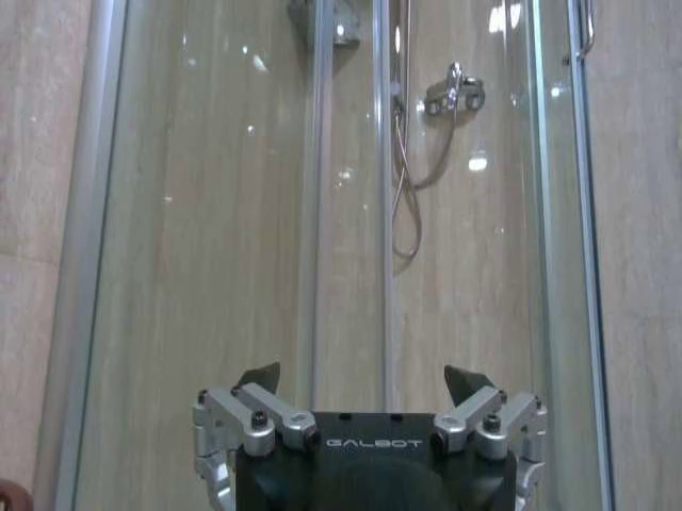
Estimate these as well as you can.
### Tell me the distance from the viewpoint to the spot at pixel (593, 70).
Somewhere near 44.3 in.

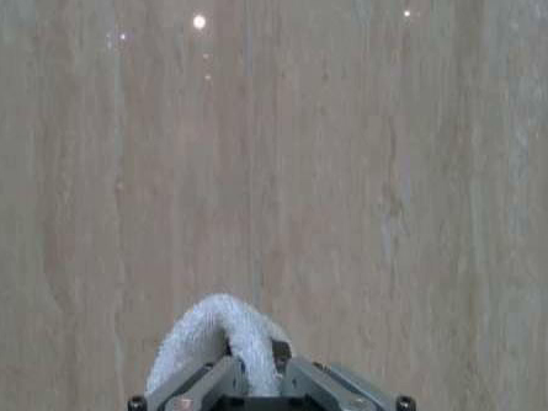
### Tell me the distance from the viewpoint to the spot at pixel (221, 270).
Somewhere near 12.2 in.

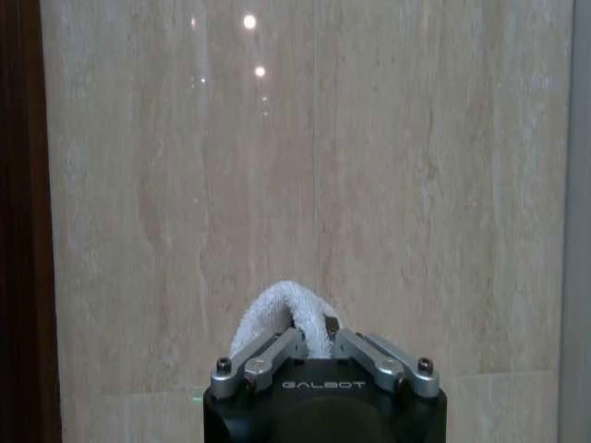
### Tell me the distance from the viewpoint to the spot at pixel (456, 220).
Somewhere near 11.5 in.

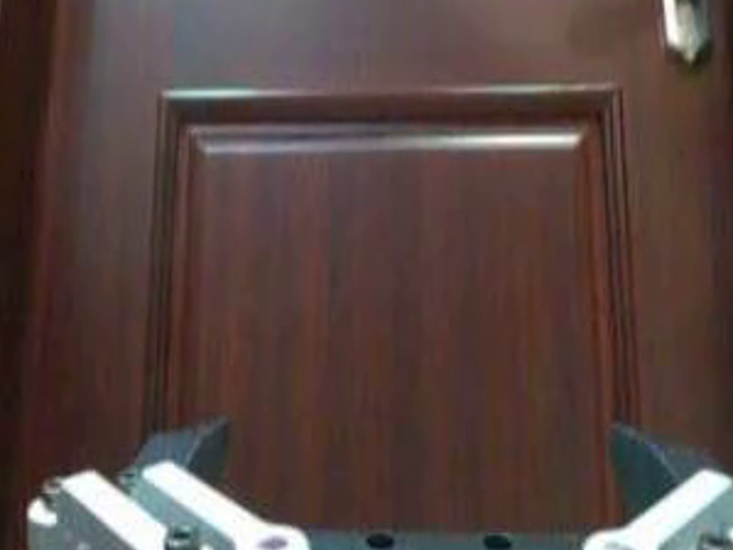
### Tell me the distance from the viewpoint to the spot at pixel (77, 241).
Somewhere near 30.1 in.

